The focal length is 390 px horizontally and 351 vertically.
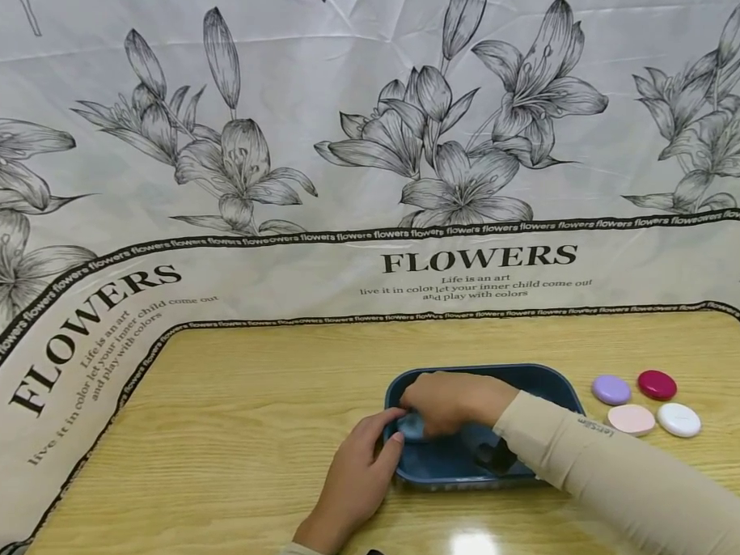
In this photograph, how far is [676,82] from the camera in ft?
1.283

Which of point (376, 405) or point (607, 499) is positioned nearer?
point (607, 499)

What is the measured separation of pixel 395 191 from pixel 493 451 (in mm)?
364

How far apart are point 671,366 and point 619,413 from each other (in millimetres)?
156

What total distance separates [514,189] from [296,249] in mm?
330

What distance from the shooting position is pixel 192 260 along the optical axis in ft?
2.099

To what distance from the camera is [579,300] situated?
24.87 inches

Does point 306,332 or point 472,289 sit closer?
point 472,289

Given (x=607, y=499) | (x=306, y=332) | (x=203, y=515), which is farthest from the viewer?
(x=306, y=332)

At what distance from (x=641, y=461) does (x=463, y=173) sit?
15.23 inches

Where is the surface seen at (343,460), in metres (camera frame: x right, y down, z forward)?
(-0.029, 0.224, 0.437)

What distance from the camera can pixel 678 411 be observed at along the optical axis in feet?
1.571

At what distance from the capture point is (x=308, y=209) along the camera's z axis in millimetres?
544

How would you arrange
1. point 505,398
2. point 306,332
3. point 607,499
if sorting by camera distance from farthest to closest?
point 306,332, point 505,398, point 607,499

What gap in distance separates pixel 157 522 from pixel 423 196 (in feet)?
1.776

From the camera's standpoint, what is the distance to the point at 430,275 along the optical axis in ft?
2.025

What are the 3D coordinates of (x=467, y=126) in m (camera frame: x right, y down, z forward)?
(0.115, -0.199, 0.453)

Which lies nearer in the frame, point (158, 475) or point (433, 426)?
point (433, 426)

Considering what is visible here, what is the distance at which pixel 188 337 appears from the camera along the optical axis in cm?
73.6

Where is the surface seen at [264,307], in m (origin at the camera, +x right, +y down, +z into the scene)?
(-0.180, 0.058, 0.700)

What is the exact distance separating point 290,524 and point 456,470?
19.9 centimetres

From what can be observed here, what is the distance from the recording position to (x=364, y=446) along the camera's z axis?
1.449ft

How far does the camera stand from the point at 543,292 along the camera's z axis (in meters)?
0.629
